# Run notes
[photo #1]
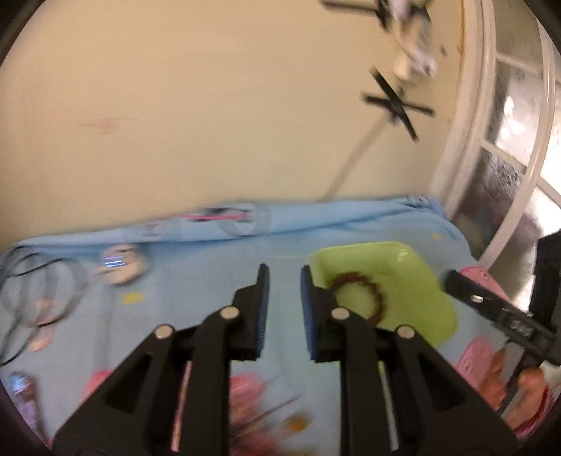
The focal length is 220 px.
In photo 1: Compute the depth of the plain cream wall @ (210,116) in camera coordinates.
about 0.266 metres
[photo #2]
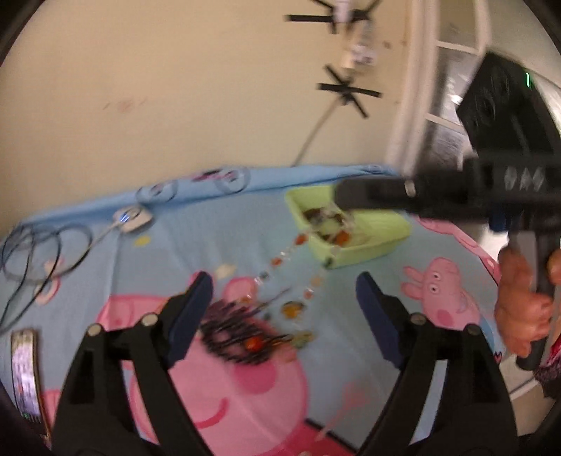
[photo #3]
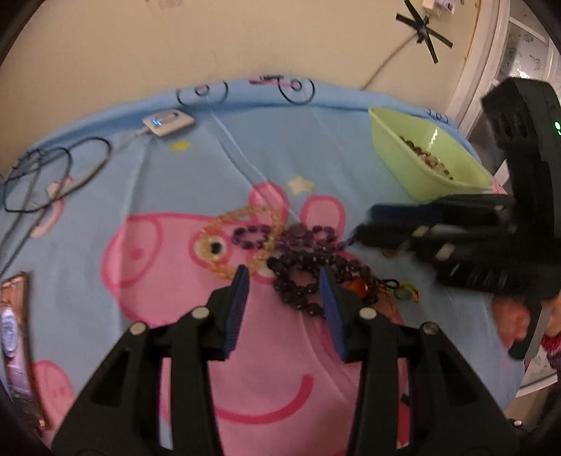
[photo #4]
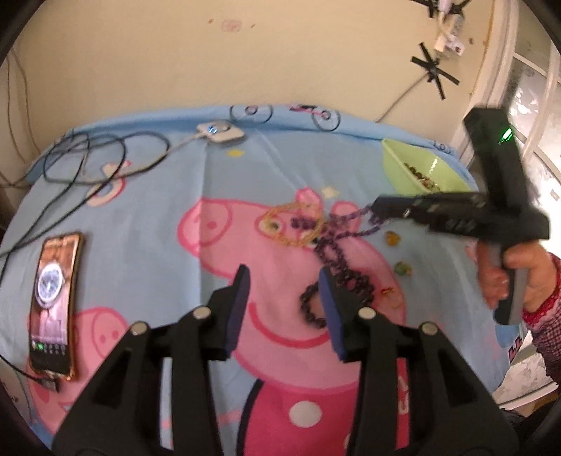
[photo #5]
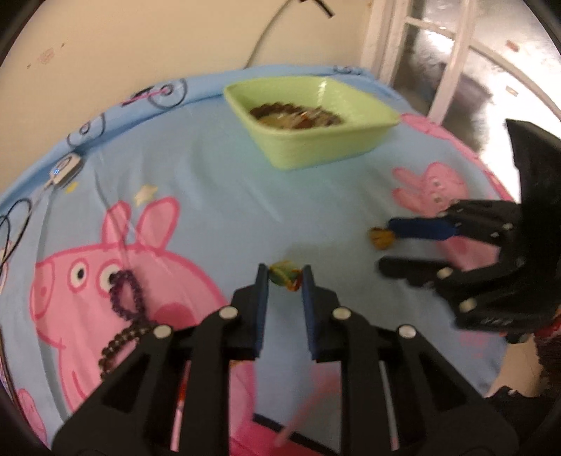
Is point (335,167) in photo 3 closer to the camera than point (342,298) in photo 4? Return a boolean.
false
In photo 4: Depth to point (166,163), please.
about 0.280 metres
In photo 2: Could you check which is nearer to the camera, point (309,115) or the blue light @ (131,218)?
the blue light @ (131,218)
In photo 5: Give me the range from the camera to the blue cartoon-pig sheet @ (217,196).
about 0.183 metres
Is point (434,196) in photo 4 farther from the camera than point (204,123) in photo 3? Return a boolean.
false
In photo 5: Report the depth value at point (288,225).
about 0.169 metres
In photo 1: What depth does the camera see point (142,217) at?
about 0.311 metres
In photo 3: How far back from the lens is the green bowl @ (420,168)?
about 0.180 metres
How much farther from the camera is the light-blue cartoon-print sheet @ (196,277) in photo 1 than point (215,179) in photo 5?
0.083 metres
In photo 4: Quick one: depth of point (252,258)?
about 0.200 metres
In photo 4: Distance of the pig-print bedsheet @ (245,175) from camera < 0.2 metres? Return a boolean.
false
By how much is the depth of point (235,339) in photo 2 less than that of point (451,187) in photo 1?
0.302 metres
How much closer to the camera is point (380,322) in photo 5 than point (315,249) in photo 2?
0.168 metres
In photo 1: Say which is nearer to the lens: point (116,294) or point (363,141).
point (116,294)
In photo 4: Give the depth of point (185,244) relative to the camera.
about 0.196 metres
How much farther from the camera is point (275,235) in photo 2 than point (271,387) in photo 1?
0.173 metres
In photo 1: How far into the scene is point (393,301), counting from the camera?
about 0.264 metres
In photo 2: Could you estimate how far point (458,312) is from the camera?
about 0.227 metres
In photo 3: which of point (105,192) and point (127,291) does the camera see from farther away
point (105,192)
